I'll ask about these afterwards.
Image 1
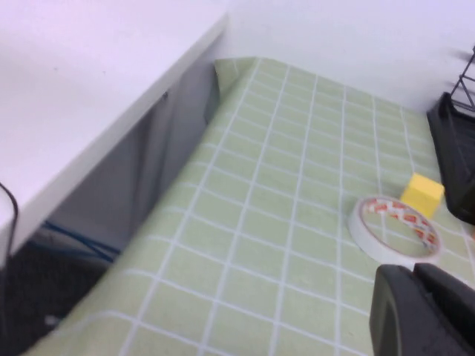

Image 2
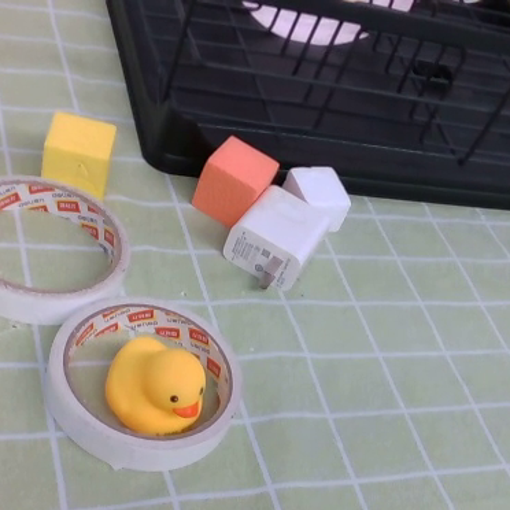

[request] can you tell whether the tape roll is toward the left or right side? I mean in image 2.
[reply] Left.
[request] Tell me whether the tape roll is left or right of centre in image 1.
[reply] Right.
